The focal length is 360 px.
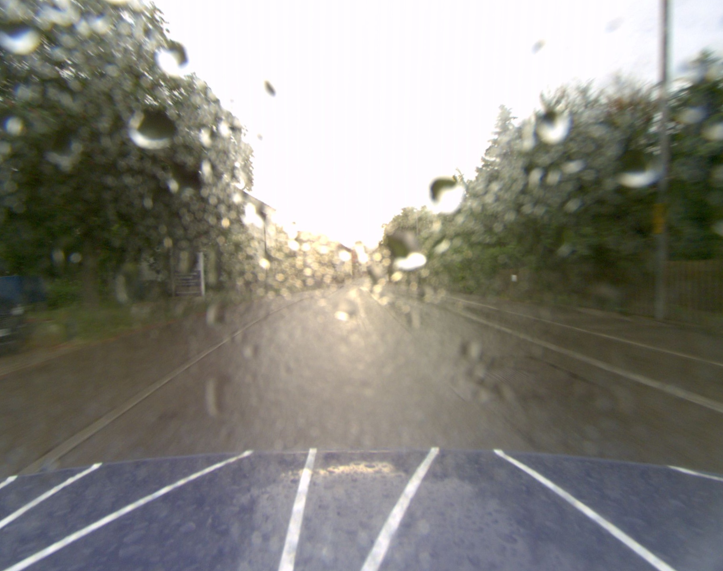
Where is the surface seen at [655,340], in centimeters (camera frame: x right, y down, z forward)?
(580, 107, 822)

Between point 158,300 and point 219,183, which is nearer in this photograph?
point 219,183

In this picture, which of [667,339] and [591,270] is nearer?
[667,339]

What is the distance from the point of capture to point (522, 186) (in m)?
10.6

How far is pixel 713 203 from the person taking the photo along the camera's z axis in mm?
8638

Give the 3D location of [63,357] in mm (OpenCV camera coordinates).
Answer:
(-5423, 1306, 5920)

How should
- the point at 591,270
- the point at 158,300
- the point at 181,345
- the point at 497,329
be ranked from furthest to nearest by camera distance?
the point at 497,329 → the point at 158,300 → the point at 591,270 → the point at 181,345

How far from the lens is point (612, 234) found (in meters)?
8.88

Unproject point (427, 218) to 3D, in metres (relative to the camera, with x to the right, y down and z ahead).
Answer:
(12.30, -13.30, 72.86)

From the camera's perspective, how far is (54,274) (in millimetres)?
15885

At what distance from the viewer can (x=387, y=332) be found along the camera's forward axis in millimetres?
9231

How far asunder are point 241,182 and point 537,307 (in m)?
11.0

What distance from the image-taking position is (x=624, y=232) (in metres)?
9.22

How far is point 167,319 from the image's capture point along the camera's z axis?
30.0 ft

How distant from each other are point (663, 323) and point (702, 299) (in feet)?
2.50

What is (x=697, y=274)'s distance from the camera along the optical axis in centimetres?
792

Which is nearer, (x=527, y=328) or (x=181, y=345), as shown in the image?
(x=181, y=345)

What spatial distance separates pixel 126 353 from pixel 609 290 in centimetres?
1109

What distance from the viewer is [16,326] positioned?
5.41 metres

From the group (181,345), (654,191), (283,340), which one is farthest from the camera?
(654,191)

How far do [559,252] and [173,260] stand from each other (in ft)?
40.7

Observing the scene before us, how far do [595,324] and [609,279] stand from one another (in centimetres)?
117

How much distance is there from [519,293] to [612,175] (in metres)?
7.38
